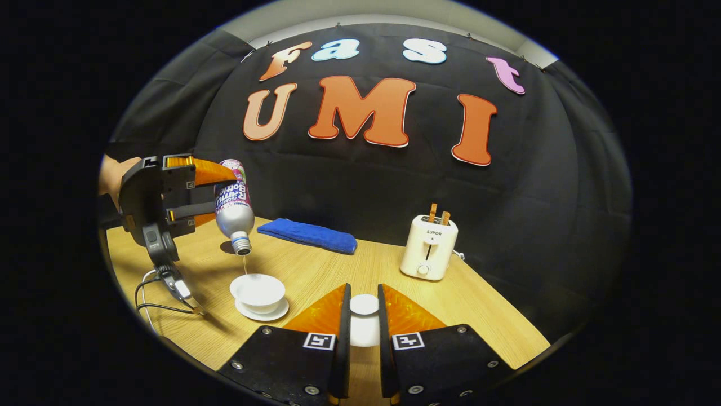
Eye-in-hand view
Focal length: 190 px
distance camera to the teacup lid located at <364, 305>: 11 centimeters.
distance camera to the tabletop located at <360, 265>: 49 centimeters.
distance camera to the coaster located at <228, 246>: 41 centimeters.
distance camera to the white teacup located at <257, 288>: 21 centimeters.
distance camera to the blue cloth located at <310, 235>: 60 centimeters.
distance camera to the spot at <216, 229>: 50 centimeters.
